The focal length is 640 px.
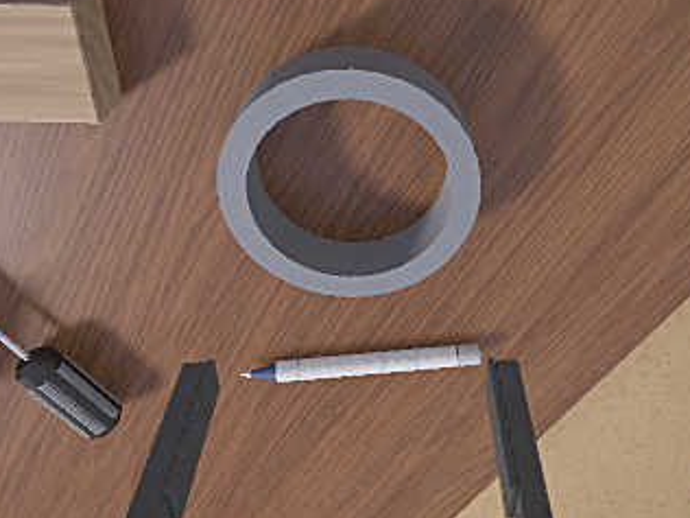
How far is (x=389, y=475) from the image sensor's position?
37.3 centimetres

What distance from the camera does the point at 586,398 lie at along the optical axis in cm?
138.0

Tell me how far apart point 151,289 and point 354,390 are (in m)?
0.111

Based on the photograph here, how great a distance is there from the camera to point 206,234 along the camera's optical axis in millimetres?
279

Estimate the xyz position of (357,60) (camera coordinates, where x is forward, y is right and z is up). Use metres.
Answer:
(0.215, 0.004, 0.068)

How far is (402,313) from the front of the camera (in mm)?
301

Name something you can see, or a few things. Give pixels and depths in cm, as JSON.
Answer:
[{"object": "screwdriver", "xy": [46, 372], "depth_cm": 30.8}, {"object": "pen", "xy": [370, 363], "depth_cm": 30.9}]

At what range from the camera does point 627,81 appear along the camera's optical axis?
0.228 meters

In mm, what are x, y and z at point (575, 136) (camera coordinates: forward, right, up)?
(242, 91, 48)

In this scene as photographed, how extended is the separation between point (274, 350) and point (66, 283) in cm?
9.7

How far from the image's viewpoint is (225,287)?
296 mm

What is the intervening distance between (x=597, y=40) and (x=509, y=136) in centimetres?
4.8

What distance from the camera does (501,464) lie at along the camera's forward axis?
13.2 centimetres

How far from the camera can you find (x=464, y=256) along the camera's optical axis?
0.917ft
